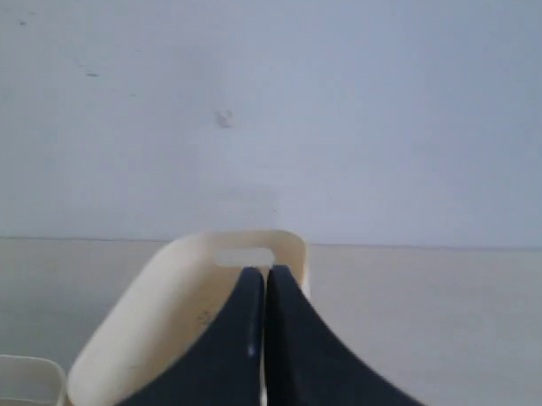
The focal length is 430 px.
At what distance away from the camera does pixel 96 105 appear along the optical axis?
696mm

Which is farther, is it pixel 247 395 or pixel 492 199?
pixel 492 199

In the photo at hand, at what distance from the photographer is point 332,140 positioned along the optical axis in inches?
24.56

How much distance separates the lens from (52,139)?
757 millimetres

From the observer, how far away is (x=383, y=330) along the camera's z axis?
1.736 ft

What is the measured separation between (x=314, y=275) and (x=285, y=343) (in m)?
0.571

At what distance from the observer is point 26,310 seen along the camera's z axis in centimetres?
69.0

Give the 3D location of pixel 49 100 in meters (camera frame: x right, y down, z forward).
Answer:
(-0.364, -0.170, 0.715)

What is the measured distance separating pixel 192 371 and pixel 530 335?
1.715 ft

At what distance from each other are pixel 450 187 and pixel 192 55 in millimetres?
409

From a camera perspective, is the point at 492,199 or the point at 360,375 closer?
the point at 360,375

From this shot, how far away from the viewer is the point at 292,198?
2.282 feet

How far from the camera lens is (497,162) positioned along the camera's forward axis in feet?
1.908

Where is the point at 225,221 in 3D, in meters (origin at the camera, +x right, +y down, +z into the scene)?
(-0.078, 0.031, 0.755)

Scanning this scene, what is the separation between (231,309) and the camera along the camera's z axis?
0.304ft

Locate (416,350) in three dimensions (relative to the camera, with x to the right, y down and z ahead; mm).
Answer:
(161, 163, 495)

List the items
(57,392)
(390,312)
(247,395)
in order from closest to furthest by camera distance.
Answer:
(247,395) → (57,392) → (390,312)

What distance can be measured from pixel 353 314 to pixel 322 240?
184mm

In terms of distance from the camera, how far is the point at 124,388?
17.16 inches

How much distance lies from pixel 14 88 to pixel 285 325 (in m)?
0.795

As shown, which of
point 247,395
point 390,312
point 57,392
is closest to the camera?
point 247,395

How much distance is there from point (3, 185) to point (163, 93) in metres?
0.427

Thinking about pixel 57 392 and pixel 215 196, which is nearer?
pixel 57 392
